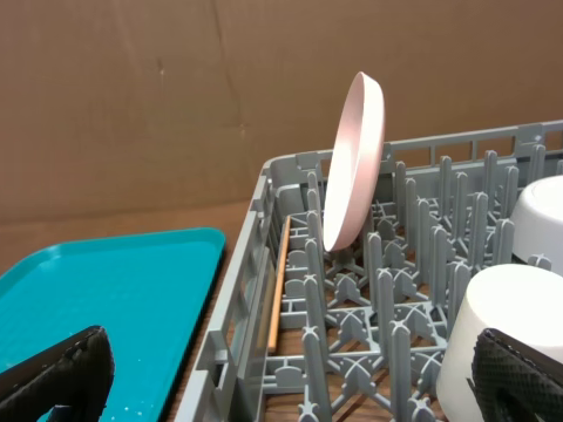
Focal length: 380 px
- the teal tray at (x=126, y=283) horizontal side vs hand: Left.
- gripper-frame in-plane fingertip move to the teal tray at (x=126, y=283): Left: 21 centimetres, then down: 21 centimetres.
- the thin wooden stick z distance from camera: 47 centimetres.
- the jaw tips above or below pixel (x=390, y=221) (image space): Below.
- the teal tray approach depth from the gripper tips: 32 centimetres.
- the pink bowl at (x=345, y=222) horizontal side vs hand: Right.
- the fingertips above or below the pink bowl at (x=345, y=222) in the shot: Below.
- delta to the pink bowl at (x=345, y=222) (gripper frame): Right: 5 centimetres, then down: 8 centimetres, then forward: 22 centimetres.
